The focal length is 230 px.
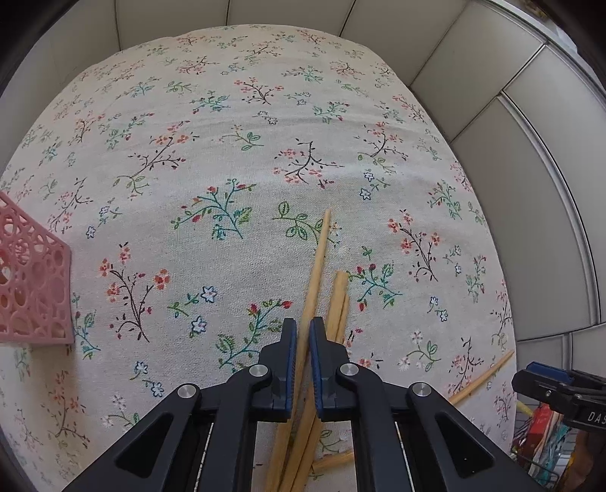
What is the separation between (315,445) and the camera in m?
0.109

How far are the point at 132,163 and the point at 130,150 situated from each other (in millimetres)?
19

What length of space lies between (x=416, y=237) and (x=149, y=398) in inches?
8.54

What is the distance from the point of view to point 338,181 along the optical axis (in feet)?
0.546

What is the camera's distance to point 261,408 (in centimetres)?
6.7

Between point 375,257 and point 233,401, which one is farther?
point 375,257

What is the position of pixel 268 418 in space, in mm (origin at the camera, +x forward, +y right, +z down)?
(67, -12, 52)

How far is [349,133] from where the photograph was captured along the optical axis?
19.3 centimetres

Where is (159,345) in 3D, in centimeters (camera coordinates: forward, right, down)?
(10.8, -8.2, 4.5)

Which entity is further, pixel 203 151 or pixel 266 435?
pixel 203 151

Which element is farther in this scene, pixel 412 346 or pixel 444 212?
pixel 444 212

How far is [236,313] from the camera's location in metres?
0.124

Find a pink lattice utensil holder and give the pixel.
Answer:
[34,280]

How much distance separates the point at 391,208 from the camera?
17.1cm

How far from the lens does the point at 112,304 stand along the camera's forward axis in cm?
10.5

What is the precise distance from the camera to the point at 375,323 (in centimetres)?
14.3

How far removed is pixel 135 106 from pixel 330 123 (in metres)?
0.206

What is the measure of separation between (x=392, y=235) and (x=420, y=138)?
15.7 centimetres
